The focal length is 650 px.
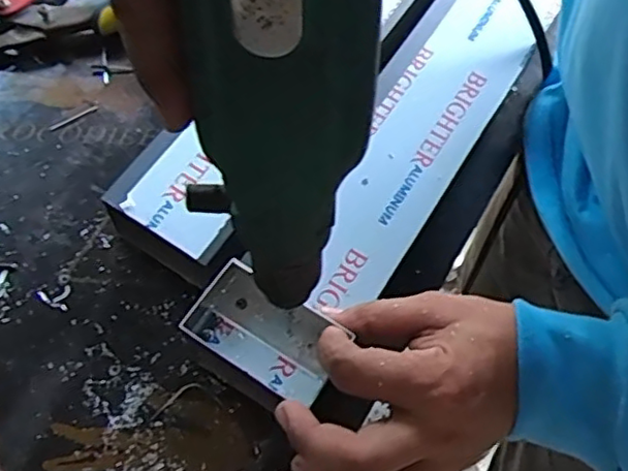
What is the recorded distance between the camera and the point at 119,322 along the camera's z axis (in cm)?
39.5

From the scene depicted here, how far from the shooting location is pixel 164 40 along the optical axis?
0.18m

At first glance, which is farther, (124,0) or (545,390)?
(545,390)

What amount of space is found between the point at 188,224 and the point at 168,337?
7.1 cm

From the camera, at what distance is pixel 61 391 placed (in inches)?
14.77

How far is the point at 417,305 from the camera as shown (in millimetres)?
325

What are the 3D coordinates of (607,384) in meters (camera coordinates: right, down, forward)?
(0.131, 0.066, 0.290)

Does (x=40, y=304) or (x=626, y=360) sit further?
(x=40, y=304)

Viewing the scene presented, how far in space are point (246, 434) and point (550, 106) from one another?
28.4 centimetres

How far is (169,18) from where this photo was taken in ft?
0.57

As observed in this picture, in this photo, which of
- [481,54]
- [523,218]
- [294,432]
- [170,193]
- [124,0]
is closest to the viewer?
[124,0]

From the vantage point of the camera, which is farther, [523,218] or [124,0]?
[523,218]

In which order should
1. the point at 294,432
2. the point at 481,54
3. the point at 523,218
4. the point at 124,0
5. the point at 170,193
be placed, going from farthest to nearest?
the point at 523,218 → the point at 481,54 → the point at 170,193 → the point at 294,432 → the point at 124,0

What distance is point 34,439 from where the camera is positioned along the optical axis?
1.190 ft

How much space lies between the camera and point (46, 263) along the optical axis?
40.9 cm

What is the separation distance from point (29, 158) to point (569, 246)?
0.36 m

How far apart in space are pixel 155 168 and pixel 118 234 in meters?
0.06

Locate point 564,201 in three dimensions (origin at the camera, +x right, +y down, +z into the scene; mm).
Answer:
(160, -21, 417)

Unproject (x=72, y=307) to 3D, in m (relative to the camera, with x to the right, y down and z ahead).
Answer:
(-0.147, 0.044, 0.397)

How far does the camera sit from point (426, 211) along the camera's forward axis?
38.5 centimetres

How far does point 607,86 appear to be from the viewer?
29.3 cm

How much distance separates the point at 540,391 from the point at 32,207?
32.8cm

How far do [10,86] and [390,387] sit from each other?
14.04 inches
